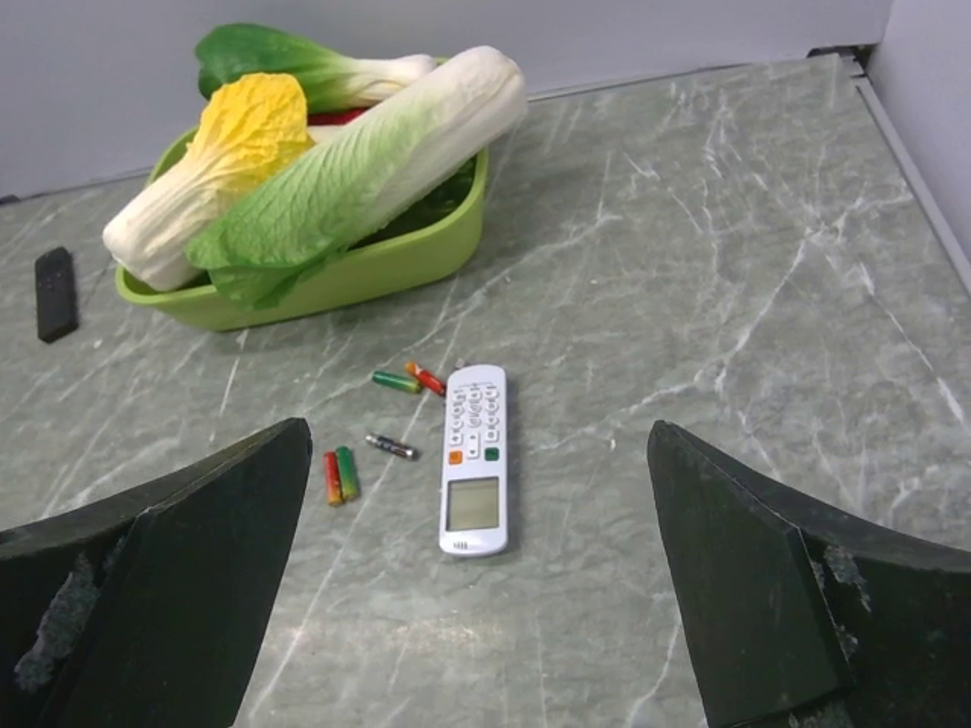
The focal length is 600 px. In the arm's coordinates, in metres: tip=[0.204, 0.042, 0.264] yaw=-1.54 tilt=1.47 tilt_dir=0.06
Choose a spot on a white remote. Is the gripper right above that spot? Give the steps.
White remote: pixel (474, 524)
Going straight down, the gripper lands at: (593, 625)
Offset right in the picture ≈ -0.072 m
Offset up in the picture ≈ 0.062 m
Picture right, in the arm's axes = (cos(yaw), sin(yaw)) = (cos(-1.54), sin(-1.54)) = (0.031, -1.000)
Picture up, in the arm's axes = (-sin(yaw), cos(yaw)) = (1.000, 0.031)
Move = offset right × picture right + offset up × picture up = -0.072 × (0.031, -1.000) + 0.062 × (1.000, 0.031) = (0.060, 0.074) m
New position = tip + move = (0.204, 0.042) + (0.060, 0.074) = (0.264, 0.116) m
Distance to move = √(0.060² + 0.074²) = 0.095 m
Lined up (within 0.02 m)? 0.095 ≥ 0.02, so no
